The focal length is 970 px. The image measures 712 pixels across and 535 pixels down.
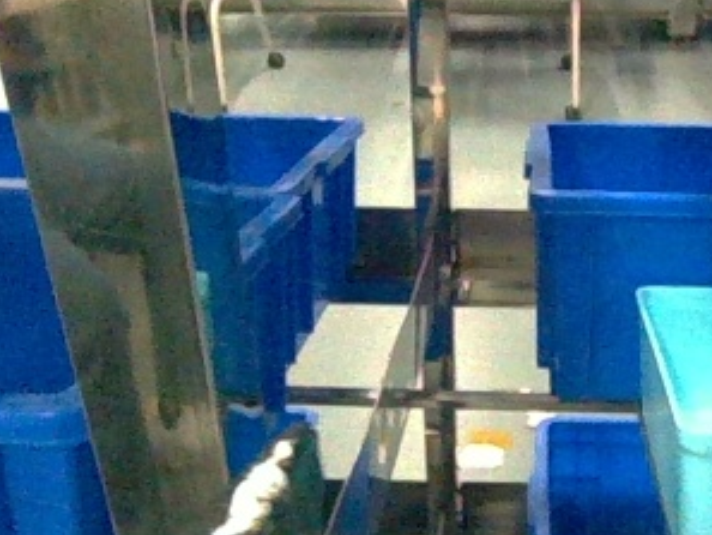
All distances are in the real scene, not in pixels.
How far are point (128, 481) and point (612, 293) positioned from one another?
50.2cm

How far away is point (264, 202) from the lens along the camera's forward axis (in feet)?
2.293

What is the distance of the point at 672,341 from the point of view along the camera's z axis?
0.704 meters

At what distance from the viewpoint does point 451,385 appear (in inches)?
46.52

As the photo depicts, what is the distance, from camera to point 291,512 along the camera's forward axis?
0.294 ft

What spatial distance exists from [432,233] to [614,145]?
220mm

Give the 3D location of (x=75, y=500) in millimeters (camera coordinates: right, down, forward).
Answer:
(-108, 92, 412)

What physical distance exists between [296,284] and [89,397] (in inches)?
21.47

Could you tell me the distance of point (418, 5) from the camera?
95.5 cm

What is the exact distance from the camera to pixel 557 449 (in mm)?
1214

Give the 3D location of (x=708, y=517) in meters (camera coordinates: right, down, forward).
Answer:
(0.186, 0.134, 0.497)

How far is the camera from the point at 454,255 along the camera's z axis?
1080mm

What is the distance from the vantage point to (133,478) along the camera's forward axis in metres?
0.291

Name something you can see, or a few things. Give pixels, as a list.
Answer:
- steel shelf [70,113]

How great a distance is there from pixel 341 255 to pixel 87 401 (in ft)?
2.440
